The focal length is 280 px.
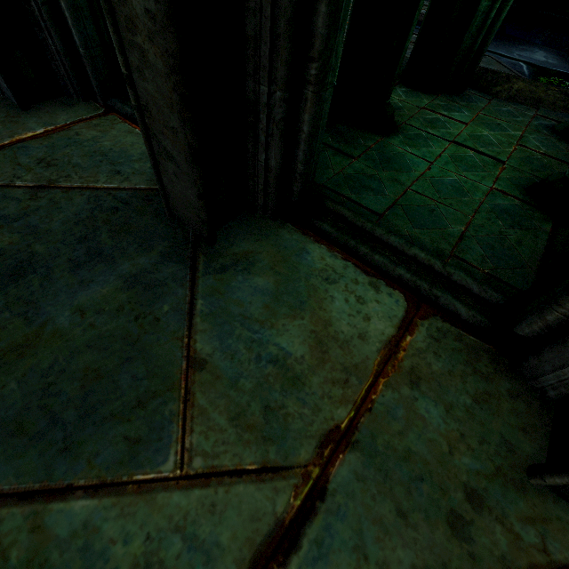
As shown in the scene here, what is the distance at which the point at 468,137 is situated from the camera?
4457mm

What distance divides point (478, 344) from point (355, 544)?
5.16 feet

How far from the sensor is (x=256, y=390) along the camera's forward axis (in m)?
1.79

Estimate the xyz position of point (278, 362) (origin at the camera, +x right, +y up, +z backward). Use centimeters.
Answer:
(-4, -52, -191)

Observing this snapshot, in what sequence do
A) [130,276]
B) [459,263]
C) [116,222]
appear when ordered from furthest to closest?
[459,263] > [116,222] > [130,276]

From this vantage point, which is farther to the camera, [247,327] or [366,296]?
[366,296]

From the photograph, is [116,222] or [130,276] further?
[116,222]

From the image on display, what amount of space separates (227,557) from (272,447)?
50 cm

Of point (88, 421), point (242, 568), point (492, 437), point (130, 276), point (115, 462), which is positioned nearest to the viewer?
point (242, 568)

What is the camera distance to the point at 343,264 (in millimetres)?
2479

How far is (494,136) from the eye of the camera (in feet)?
15.0

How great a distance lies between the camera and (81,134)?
325 centimetres

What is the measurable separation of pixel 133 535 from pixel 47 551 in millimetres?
367

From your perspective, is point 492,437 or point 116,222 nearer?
point 492,437

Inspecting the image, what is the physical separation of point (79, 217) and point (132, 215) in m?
0.43

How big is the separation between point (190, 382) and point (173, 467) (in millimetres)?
445

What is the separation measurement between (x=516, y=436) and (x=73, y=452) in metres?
2.59

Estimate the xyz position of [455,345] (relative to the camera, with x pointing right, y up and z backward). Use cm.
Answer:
(127, -45, -212)

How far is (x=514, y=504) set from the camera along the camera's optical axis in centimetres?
157

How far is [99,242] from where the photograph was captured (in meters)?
2.36

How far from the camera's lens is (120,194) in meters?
2.73

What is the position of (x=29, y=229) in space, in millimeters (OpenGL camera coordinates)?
(-2123, 456, -2371)

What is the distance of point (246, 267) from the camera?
2357 millimetres
